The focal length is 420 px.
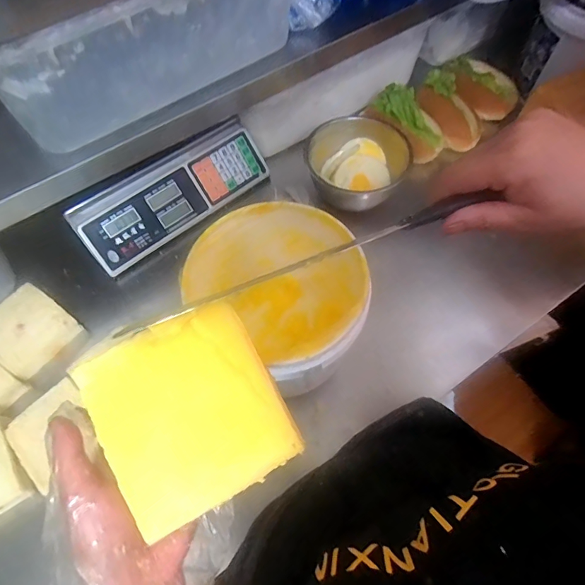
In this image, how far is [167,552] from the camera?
0.249m

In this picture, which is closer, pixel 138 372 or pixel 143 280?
pixel 138 372

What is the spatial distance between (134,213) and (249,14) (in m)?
0.330

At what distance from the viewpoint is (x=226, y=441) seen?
24.9 centimetres

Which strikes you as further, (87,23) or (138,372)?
(87,23)

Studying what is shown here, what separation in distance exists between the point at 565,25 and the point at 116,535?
0.913 m

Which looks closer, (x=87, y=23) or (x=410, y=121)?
(x=87, y=23)

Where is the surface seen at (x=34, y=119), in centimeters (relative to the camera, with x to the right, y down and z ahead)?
(-29.7, -20.0, 48.3)

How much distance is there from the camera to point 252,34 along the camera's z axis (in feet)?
1.893

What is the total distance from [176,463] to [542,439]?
142.3 cm

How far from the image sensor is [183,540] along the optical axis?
257 mm

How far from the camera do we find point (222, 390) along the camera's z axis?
0.836ft

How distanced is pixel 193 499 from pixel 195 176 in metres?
0.574

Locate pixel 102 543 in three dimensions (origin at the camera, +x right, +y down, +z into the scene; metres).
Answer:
(-0.106, 0.140, 0.231)

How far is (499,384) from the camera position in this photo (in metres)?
1.404

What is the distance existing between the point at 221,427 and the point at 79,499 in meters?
0.087

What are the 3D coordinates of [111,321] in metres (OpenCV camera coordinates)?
(-0.286, 0.046, 0.661)

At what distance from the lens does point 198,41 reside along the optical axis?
0.530 meters

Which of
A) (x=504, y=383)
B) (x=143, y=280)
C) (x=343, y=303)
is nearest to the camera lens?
(x=343, y=303)

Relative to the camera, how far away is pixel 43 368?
0.614 m

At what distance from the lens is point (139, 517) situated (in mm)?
236

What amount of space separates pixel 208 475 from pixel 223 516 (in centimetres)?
5.5

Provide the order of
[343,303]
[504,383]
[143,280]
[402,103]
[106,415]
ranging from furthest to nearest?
[504,383] > [402,103] > [143,280] > [343,303] > [106,415]
